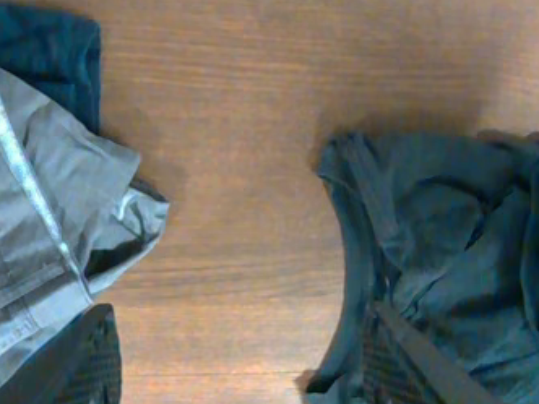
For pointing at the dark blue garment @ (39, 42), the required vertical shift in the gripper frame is down.
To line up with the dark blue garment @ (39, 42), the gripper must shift left.
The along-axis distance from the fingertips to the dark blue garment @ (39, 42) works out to 32.3cm.
